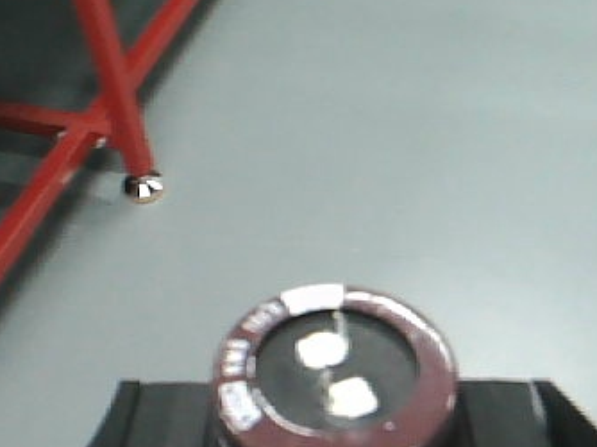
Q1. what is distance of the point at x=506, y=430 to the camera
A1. about 12 cm

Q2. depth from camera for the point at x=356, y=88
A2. about 177 cm

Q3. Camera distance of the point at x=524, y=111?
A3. about 168 cm

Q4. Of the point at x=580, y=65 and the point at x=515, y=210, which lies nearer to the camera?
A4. the point at x=515, y=210

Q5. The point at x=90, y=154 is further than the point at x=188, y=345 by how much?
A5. about 30 cm

